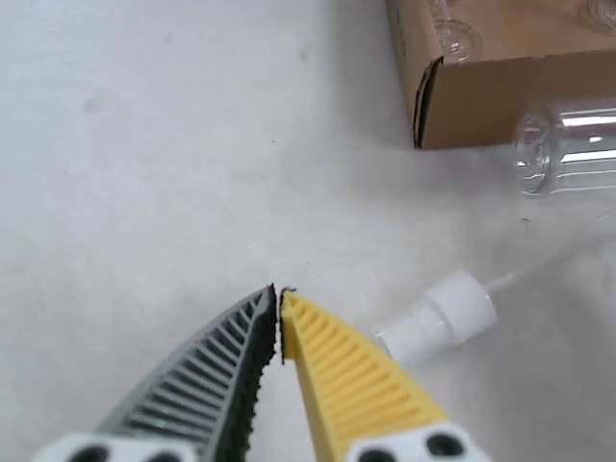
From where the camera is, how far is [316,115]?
0.240 metres

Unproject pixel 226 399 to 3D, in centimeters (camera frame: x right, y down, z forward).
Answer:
(-1.7, 3.4, 8.9)

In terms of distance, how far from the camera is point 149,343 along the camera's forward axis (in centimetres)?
18.0

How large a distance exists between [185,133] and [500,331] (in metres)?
0.189

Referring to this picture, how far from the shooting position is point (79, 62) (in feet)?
0.967

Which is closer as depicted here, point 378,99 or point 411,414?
point 411,414

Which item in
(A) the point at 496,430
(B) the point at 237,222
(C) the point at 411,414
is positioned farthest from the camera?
(B) the point at 237,222

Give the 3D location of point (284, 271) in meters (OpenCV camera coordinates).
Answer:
(-0.011, 0.018, 0.190)

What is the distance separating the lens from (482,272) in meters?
0.179

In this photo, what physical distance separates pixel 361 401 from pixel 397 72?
0.677ft

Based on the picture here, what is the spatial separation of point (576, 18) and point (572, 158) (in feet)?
0.396

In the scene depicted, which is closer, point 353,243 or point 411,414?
point 411,414

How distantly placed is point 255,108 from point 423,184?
106 millimetres

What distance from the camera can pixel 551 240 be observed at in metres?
0.182

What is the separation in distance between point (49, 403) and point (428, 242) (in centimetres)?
16.9

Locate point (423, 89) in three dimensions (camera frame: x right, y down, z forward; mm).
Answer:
(50, -62, 190)

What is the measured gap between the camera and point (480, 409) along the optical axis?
153 mm

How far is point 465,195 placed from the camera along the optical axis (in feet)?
0.657

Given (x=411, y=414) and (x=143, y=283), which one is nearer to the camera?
(x=411, y=414)

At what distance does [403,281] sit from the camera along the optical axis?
18.2 cm

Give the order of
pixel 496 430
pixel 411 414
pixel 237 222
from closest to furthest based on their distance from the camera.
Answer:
pixel 411 414, pixel 496 430, pixel 237 222

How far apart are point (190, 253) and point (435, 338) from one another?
0.112 meters

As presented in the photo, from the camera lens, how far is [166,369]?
9.7 cm
